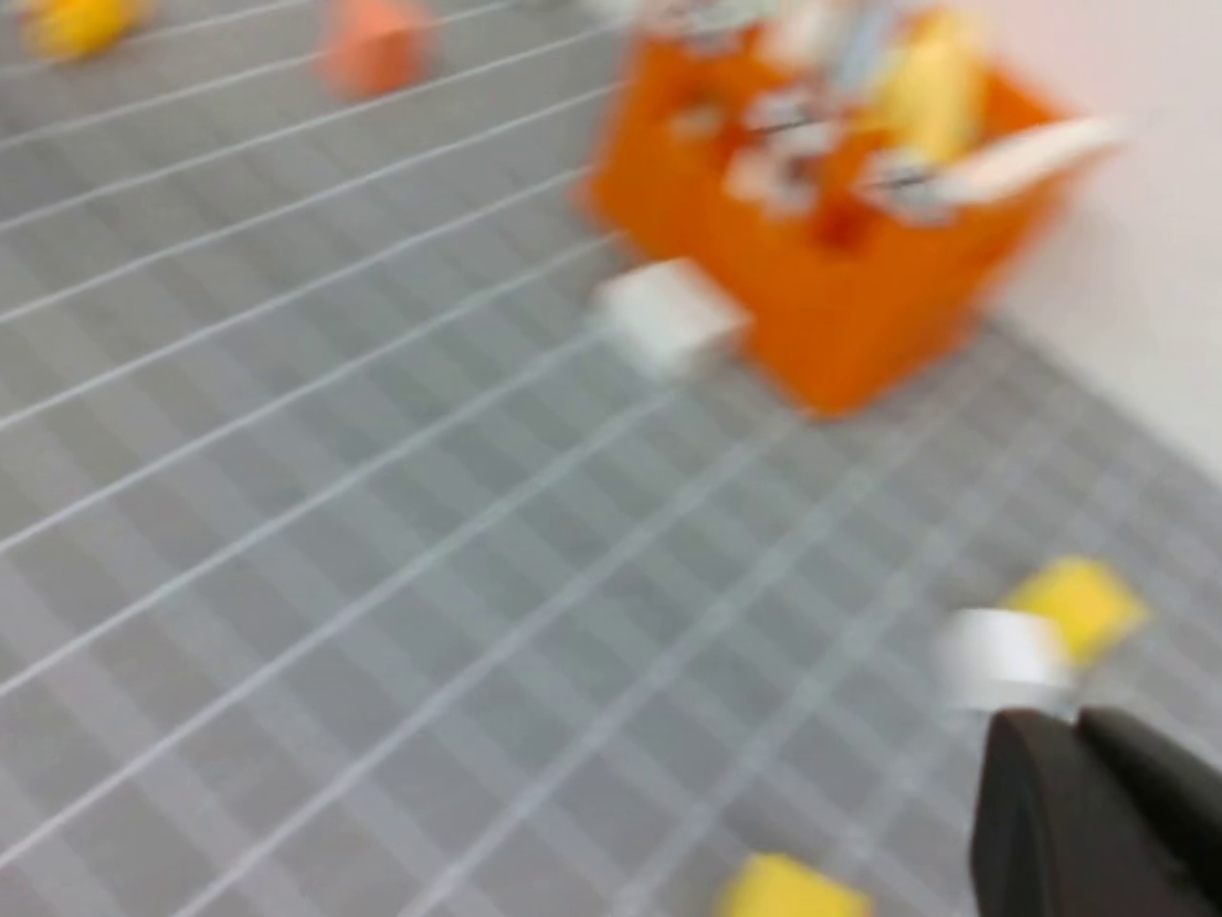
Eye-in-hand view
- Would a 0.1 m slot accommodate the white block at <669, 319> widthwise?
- Yes
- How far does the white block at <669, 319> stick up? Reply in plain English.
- It stands 0.023 m high.
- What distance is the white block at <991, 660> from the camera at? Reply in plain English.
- Approximately 0.465 m.
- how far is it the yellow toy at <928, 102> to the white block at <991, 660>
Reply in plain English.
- Around 0.241 m.
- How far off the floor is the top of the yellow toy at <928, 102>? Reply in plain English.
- Its top is 0.150 m up.
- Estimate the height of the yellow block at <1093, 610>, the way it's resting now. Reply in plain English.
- It stands 0.036 m high.
